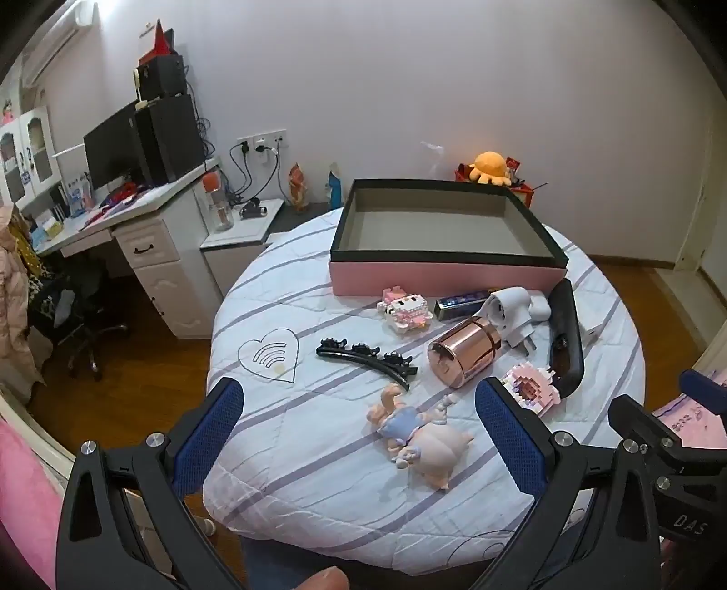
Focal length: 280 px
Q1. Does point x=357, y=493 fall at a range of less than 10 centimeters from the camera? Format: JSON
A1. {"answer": false}

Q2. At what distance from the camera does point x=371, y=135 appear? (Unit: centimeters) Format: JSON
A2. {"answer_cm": 109.7}

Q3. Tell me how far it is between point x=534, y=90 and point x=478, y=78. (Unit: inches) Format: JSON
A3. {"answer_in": 11.9}

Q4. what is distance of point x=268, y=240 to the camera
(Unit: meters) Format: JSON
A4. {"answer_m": 1.072}

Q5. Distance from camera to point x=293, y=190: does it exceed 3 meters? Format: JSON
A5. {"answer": false}

